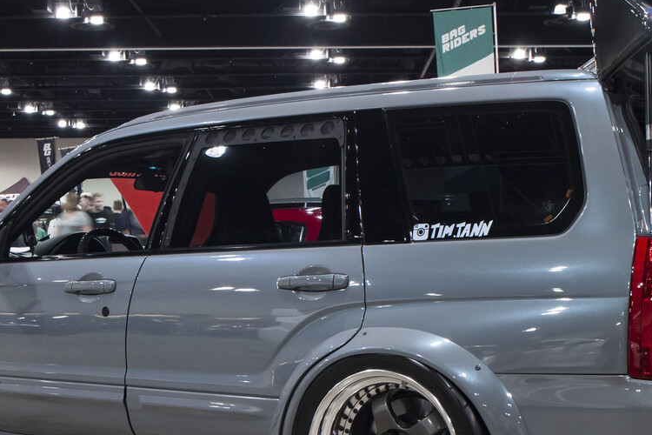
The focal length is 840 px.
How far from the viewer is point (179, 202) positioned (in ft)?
10.2

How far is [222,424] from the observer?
9.21ft

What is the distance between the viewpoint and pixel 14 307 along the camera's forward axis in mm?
3347

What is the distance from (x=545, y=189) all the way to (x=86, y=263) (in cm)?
176

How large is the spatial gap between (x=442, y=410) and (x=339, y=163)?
889 mm

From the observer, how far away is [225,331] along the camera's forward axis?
2802mm

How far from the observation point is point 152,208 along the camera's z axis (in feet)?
10.7

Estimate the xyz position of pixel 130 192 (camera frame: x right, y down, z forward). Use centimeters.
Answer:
(-81, -10, 346)

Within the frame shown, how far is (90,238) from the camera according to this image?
343 cm

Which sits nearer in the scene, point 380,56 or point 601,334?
point 601,334

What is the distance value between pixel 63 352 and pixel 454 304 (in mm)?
1605

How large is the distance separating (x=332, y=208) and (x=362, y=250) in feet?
0.67

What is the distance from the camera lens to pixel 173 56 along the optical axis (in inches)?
734

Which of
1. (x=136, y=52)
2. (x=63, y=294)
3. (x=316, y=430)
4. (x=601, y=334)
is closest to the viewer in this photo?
(x=601, y=334)

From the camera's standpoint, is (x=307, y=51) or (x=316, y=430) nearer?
(x=316, y=430)

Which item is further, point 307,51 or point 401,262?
point 307,51

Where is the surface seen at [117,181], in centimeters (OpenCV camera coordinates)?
(-90, -15, 363)

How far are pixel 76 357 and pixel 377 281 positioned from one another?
4.26ft

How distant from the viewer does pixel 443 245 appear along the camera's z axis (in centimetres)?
252

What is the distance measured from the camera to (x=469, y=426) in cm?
236

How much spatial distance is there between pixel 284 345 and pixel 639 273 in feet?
3.63

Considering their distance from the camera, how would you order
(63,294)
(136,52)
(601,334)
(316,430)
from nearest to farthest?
1. (601,334)
2. (316,430)
3. (63,294)
4. (136,52)

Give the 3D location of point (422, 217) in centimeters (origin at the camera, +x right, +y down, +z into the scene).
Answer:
(30, 0, 261)
